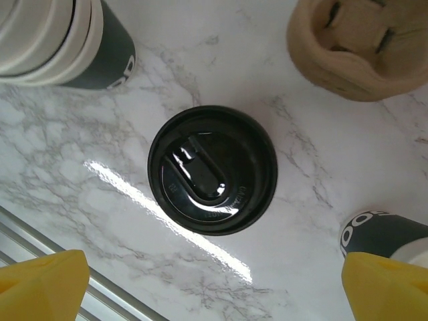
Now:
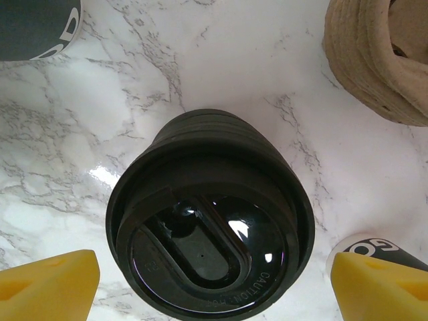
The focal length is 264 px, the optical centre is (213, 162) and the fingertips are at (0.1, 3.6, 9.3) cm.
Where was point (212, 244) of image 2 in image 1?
[207, 167]
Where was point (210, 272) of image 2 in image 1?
[208, 188]
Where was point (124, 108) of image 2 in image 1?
[163, 117]
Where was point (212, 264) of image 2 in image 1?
[208, 181]
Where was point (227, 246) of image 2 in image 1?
[216, 168]
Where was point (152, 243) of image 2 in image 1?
[172, 170]
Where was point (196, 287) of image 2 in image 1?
[200, 200]
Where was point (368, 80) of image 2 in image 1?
[317, 69]
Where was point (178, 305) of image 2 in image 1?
[191, 217]
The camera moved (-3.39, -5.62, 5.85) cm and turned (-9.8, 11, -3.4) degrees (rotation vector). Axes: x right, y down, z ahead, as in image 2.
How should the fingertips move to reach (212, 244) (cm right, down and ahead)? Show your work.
Match in image 1: (207, 167)
Lens distortion: small
Corrected for the turn = (207, 167) rotated by (9.8, -11, 3.4) degrees = (156, 119)
Shift in y = 119 − 244 = -125 px
Pixels from centre = 119 − 162 = -43 px
Depth = (focal length × move down − pixels from centre × move ahead) ÷ shift = (264 × (-5.62) − (-43) × 5.85) ÷ (-125) = (-1483.68 − (-251.55)) ÷ (-125) = -1232.13 ÷ (-125) = 9.9 cm
Right of the camera = (x − centre x) × depth ÷ focal length = (212 − 213) × 9.9 ÷ 264 = 0.0 cm
Down from the camera = (y − centre y) × depth ÷ focal length = (244 − 162) × 9.9 ÷ 264 = 3.1 cm
From the fingertips = (right, down, depth) − fingertips = (0.0, 3.1, 9.9) − (0.1, 3.6, 9.3) = (-0.1, -0.5, 0.6) cm
Between the fingers? maybe
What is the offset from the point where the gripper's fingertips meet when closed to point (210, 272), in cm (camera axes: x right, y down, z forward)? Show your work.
Match in image 1: (208, 188)
Lens distortion: small
Corrected for the turn = (208, 188) rotated by (9.8, -11, 3.4) degrees = (156, 141)
Shift in y = 141 − 272 = -131 px
Pixels from centre = 141 − 162 = -21 px
Depth = (focal length × move down − pixels from centre × move ahead) ÷ shift = (264 × (-5.62) − (-21) × 5.85) ÷ (-131) = (-1483.68 − (-122.85)) ÷ (-131) = -1360.83 ÷ (-131) = 10.4 cm
Right of the camera = (x − centre x) × depth ÷ focal length = (210 − 213) × 10.4 ÷ 264 = -0.1 cm
Down from the camera = (y − centre y) × depth ÷ focal length = (272 − 162) × 10.4 ÷ 264 = 4.3 cm
From the fingertips = (right, down, depth) − fingertips = (-0.1, 4.3, 10.4) − (0.1, 3.6, 9.3) = (-0.2, 0.7, 1.1) cm
Between the fingers? maybe
